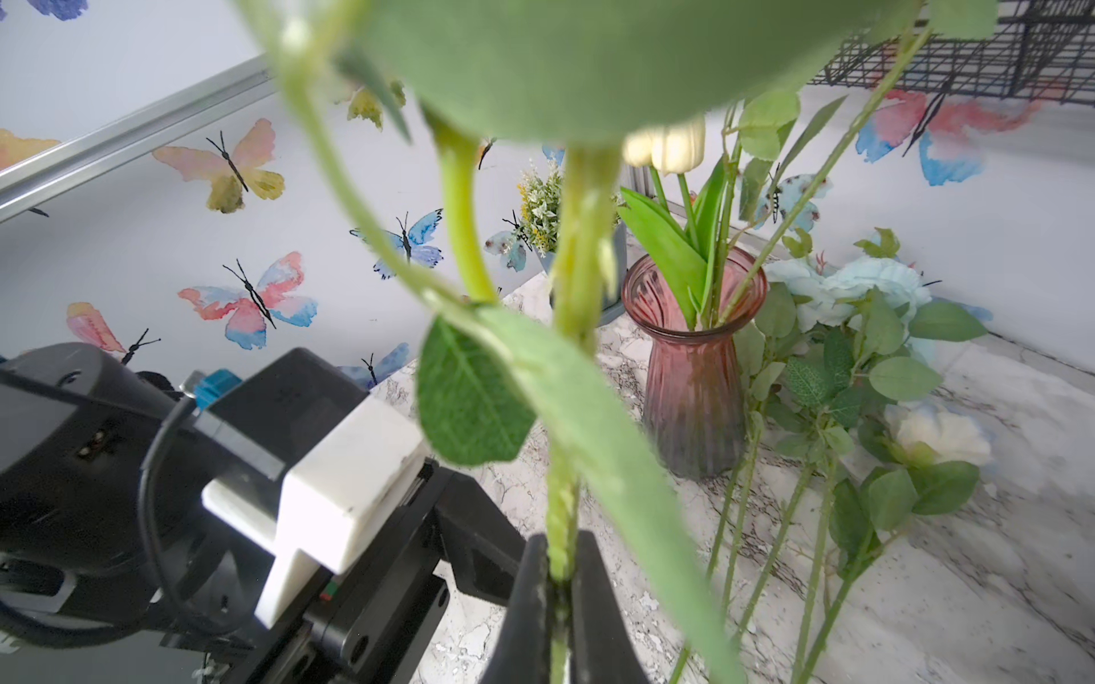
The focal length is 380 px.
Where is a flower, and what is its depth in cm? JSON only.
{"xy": [952, 435], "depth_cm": 31.7}
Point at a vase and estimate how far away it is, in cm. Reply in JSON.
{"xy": [693, 407], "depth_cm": 32.4}
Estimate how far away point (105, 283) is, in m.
0.450
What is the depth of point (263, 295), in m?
0.545
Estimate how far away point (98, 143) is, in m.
0.368
